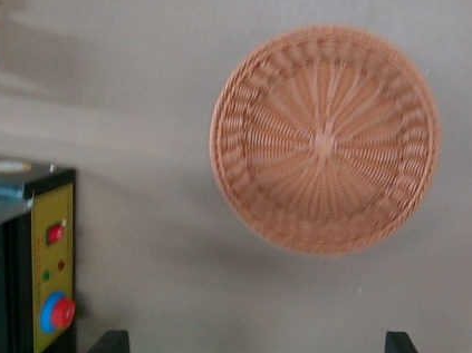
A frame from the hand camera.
Input: What would you say the width of the basket at (326, 131) is, in millimetres? Tell me briefly.
Output: Probably around 291 millimetres.
